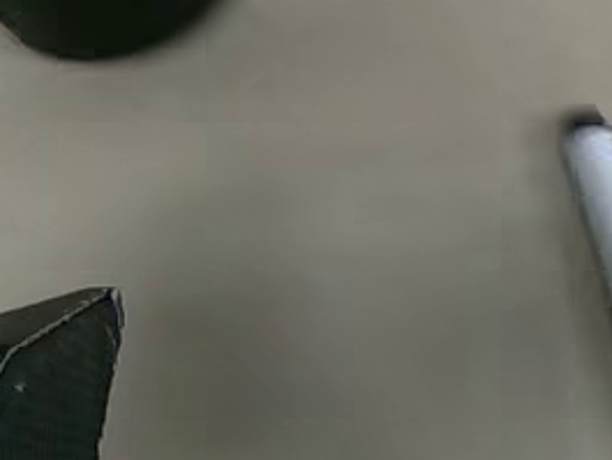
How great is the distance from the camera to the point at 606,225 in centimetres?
16.7

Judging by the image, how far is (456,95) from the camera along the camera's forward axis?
0.615 feet

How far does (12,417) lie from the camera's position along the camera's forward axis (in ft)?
0.24

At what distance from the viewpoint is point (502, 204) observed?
176mm

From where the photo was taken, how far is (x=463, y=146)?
0.18 m

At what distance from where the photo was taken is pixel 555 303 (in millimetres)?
167

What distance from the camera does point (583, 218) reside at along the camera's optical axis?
0.566 feet

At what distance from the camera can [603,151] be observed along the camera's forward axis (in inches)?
6.74

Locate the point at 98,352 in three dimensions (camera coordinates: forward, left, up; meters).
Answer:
(0.098, 0.022, -0.013)

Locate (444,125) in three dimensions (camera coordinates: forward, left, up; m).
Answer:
(0.184, -0.028, 0.021)

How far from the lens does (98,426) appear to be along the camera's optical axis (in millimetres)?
97

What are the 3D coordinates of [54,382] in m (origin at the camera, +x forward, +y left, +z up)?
(0.084, 0.023, -0.014)
